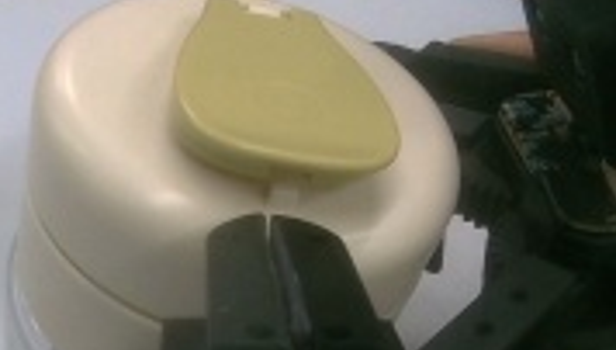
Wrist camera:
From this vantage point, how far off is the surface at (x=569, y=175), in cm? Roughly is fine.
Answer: 15 cm
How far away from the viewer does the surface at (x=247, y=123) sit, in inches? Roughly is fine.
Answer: 4 in
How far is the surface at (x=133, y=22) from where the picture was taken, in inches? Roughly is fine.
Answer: 5 in
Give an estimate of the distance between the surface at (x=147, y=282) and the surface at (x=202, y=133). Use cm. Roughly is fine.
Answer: 2 cm
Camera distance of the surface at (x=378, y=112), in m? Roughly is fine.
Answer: 0.10 m
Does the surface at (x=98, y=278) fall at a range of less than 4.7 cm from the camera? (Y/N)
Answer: N
